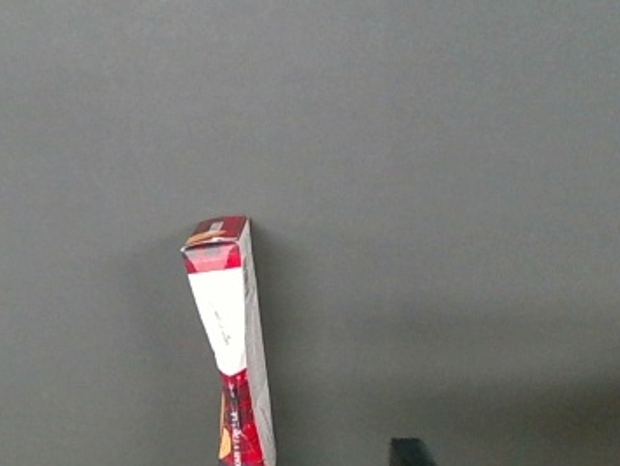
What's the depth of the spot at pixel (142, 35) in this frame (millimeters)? 526 mm
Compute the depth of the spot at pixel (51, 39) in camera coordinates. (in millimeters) 526 mm
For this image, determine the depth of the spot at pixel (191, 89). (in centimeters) 53.4 cm
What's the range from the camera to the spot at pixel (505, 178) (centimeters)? 54.6 cm
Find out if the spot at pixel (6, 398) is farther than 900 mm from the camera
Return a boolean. False
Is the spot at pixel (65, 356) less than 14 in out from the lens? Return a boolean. False
